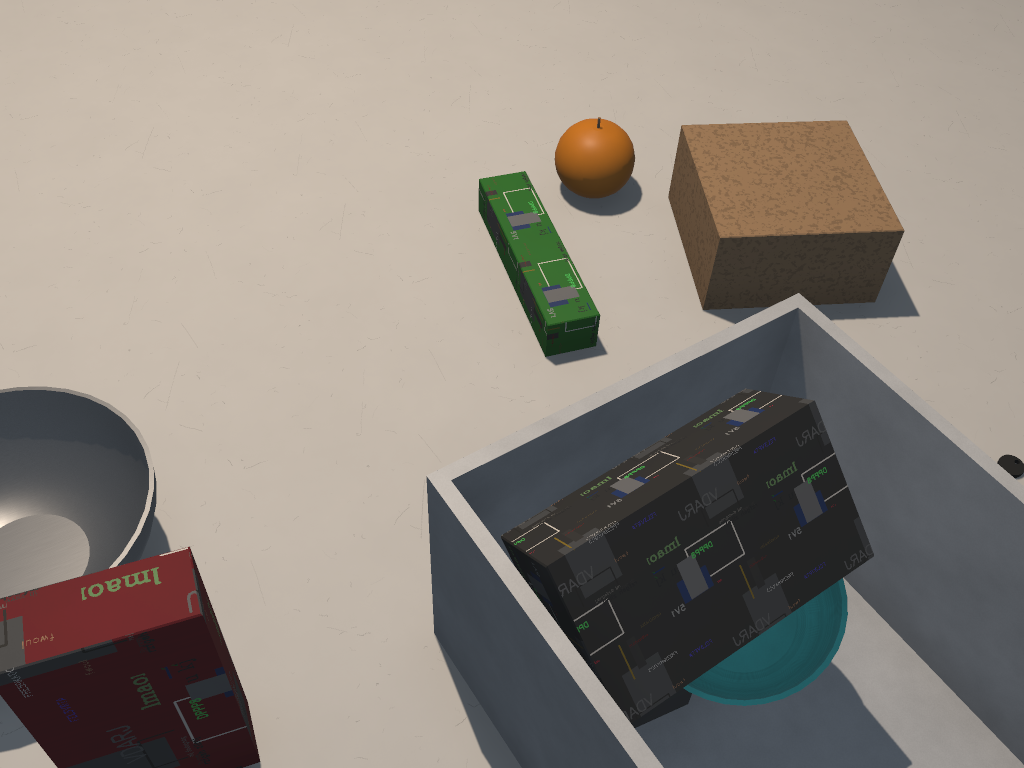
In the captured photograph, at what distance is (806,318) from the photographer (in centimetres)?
61.7

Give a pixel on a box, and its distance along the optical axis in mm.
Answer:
(694, 545), 507 mm

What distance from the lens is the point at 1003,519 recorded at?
0.546 metres

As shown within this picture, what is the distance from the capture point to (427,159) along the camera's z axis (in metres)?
0.980

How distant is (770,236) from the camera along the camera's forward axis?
802 millimetres

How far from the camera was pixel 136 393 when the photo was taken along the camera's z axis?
779mm

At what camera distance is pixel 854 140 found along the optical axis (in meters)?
0.887

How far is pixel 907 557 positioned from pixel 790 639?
91mm

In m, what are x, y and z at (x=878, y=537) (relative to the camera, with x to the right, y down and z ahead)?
(0.227, 0.095, 0.642)

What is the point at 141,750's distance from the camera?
0.540 metres

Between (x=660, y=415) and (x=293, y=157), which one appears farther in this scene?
(x=293, y=157)

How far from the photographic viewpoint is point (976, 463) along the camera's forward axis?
547 mm

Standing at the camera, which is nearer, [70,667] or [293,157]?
[70,667]

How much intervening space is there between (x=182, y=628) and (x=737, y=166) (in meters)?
0.590

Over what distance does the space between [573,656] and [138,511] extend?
1.138 ft

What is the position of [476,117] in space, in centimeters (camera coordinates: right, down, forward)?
(-3.5, -26.4, 102.7)

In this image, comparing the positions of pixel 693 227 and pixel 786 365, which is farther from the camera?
pixel 693 227

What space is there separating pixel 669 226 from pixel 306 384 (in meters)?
0.357
